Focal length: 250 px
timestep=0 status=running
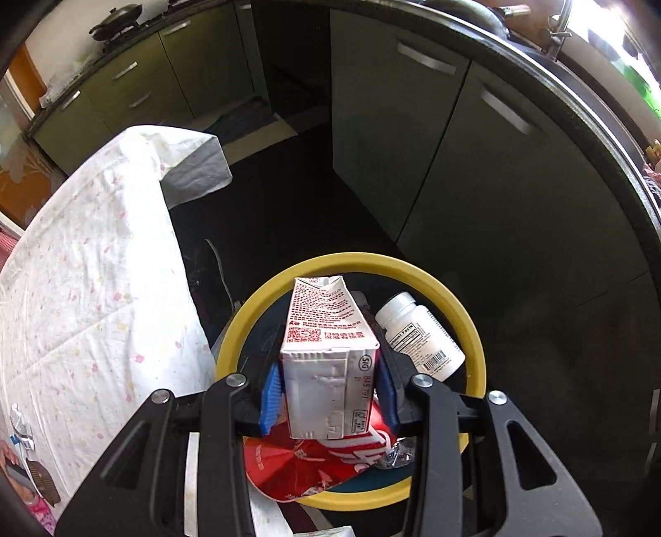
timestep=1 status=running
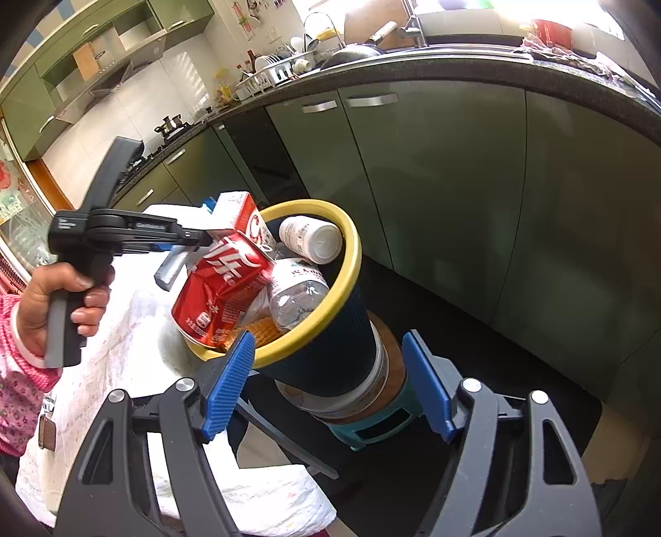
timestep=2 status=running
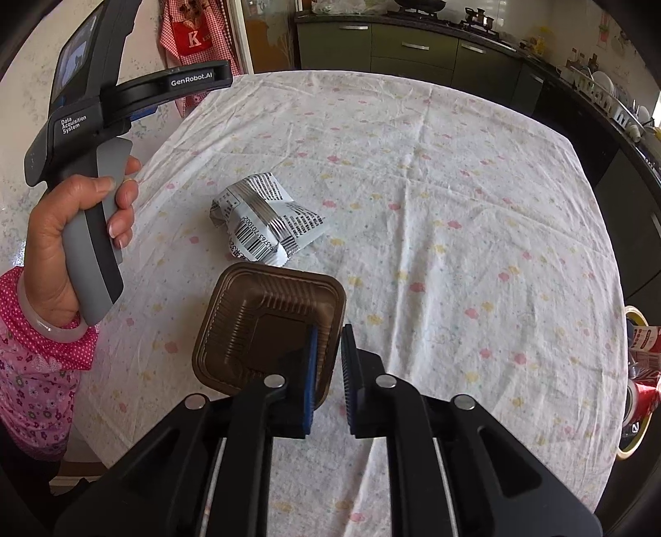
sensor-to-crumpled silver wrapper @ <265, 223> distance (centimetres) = 14.9
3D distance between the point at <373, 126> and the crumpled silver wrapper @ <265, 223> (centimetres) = 18.3
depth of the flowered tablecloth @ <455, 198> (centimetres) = 18.5
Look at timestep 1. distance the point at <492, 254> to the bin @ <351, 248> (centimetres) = 41.0
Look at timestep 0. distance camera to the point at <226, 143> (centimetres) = 117.3
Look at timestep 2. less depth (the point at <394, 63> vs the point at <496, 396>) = point at <496, 396>
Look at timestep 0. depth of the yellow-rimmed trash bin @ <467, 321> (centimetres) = 18.8
